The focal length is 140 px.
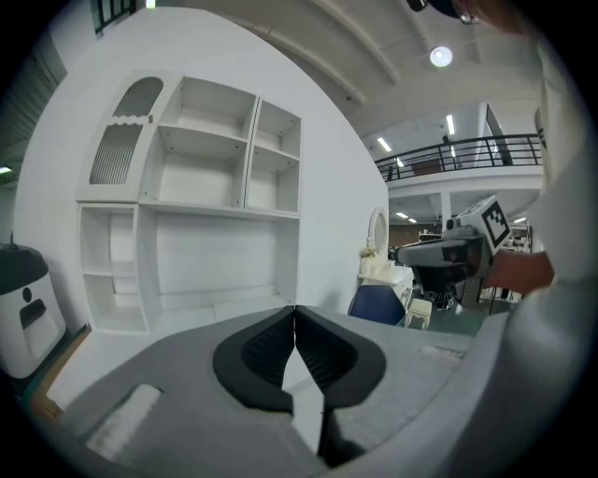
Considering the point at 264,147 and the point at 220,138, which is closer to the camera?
the point at 220,138

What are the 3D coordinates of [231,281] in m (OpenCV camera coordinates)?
(-0.390, 0.267, 0.767)

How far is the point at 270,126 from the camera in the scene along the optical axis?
798 mm

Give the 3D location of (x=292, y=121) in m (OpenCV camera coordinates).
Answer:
(-0.027, -0.742, 0.758)

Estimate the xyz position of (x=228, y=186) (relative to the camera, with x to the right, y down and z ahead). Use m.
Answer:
(-0.397, -0.292, 0.742)

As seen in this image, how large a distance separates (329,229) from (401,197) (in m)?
3.847

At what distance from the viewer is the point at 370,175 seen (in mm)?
1714

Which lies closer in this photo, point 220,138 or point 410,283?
point 220,138

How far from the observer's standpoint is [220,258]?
2.406ft

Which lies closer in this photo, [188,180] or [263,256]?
[188,180]

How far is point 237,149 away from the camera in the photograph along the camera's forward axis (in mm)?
610

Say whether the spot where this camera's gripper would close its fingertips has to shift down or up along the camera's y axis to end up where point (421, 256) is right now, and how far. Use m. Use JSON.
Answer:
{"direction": "up", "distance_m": 0.026}

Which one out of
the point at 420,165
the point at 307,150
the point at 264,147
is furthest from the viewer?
the point at 420,165

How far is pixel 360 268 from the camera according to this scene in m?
1.578

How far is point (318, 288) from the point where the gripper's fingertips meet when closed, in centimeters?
114.3

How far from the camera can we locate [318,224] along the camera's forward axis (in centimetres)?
113.8

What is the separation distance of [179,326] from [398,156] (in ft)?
18.098

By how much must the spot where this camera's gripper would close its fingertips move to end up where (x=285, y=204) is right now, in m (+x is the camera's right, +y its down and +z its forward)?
(-0.078, -0.244, 0.719)

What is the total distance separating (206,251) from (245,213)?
33.3 cm

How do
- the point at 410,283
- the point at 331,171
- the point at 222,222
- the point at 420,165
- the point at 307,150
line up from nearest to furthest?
the point at 222,222
the point at 307,150
the point at 331,171
the point at 410,283
the point at 420,165

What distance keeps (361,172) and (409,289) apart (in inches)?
67.54

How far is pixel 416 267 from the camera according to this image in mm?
171

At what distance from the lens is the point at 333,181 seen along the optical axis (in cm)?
123.8

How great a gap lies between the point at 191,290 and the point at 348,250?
135.9cm

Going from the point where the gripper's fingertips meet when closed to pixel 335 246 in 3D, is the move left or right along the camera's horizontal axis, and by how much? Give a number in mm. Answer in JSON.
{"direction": "right", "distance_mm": 355}

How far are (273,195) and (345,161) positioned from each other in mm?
972

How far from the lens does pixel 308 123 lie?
106.2 cm
